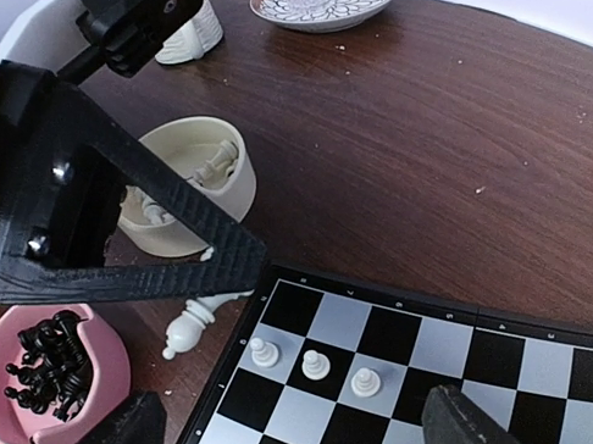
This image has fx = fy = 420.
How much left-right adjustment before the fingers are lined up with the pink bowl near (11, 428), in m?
Just about 0.205 m left.
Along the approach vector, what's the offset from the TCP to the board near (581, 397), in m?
Something like 0.049 m.
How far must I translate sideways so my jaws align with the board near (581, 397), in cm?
About 16.1 cm right, I think.
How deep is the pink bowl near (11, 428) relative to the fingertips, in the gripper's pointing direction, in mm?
The pink bowl near (11, 428) is 71 mm ahead.
